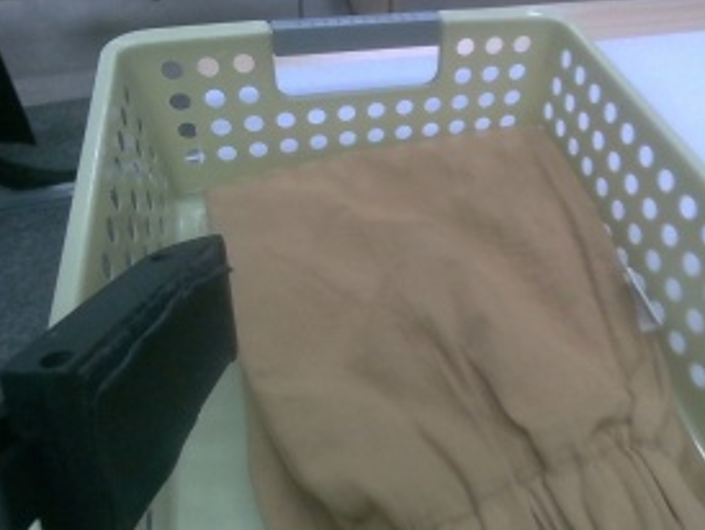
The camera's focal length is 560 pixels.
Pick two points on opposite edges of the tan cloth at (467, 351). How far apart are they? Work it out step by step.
Physical size ≈ 14.5 cm
Opposite edges: (249, 387), (633, 325)
Size in pixels = √((633 − 249)² + (387 − 325)²) = 389 px
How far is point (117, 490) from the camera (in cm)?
6.3
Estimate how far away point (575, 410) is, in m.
0.183
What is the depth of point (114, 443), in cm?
6.3
